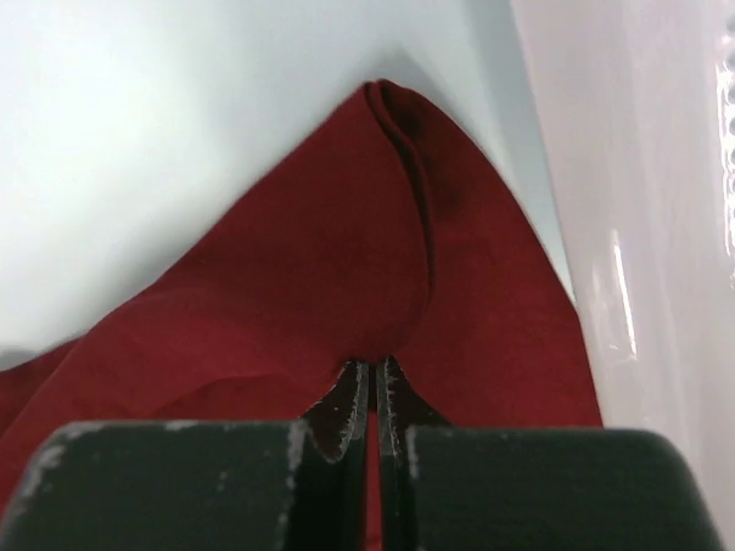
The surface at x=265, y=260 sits 18.5 centimeters from the camera.
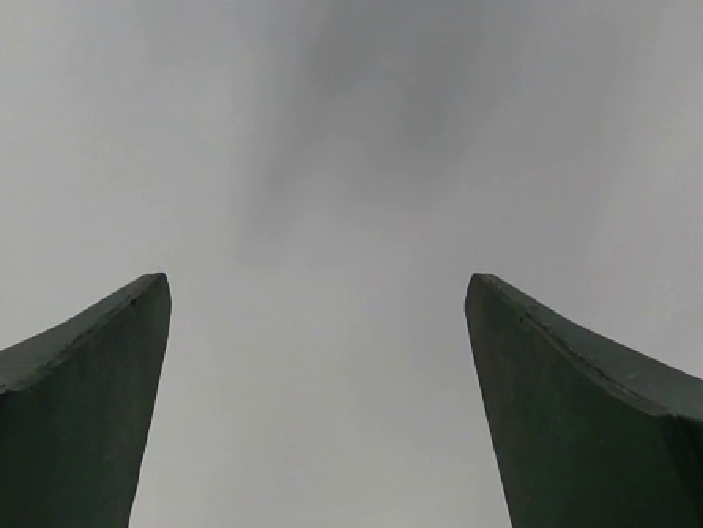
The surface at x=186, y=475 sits 28.4 centimeters from the camera.
